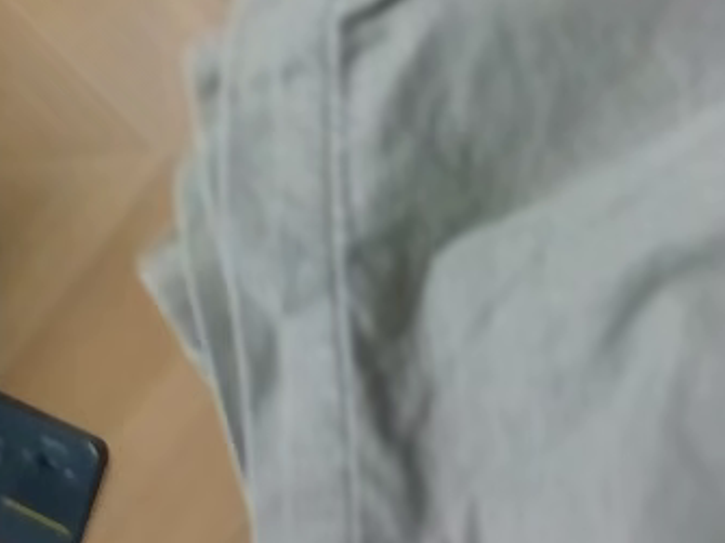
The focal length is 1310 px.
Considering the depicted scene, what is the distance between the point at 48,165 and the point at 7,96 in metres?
0.076

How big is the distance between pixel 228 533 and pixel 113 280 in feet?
0.784

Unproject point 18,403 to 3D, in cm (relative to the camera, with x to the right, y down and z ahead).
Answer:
(-30.7, 11.8, 120.9)

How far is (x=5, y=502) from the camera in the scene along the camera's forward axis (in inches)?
47.97

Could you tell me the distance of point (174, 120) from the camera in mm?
1123

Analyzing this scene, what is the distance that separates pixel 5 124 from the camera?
1.200 meters

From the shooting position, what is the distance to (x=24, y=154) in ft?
3.910

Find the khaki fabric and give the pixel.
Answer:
(676, 258)

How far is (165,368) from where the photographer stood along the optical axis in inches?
44.95

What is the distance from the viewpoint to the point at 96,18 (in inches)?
45.27

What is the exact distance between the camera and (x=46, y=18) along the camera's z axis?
3.846 ft

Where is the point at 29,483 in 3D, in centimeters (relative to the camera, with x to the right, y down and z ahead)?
(-29.6, 18.9, 120.5)

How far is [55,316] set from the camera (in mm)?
1187
